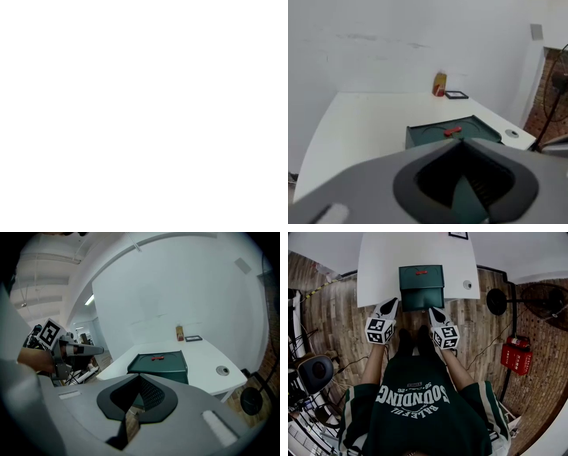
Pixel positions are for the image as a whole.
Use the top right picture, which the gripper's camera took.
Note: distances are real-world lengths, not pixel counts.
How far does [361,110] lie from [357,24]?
15.46 inches

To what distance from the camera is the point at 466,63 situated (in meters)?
0.764

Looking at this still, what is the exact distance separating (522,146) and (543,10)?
164.1cm

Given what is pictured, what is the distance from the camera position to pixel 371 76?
60.1 cm

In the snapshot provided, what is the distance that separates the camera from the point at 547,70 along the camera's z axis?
991 millimetres

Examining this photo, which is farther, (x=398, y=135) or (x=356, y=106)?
(x=356, y=106)

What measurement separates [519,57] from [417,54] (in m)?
1.141

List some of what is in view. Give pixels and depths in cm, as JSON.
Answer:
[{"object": "box", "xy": [454, 135], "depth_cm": 32.9}]

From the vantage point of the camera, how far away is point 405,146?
1.169 ft

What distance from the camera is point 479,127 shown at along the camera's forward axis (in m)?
0.375

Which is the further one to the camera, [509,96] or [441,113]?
[509,96]

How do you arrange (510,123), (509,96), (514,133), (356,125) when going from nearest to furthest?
(356,125)
(514,133)
(510,123)
(509,96)

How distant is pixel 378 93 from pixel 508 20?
3.861 ft

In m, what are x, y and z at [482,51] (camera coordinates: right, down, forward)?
(0.409, -0.458, 0.757)

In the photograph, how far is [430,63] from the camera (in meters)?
0.675

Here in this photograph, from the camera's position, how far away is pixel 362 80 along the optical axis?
59.4cm

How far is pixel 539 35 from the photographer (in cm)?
80.5

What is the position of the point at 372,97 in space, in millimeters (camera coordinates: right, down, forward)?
(-283, -63, 602)
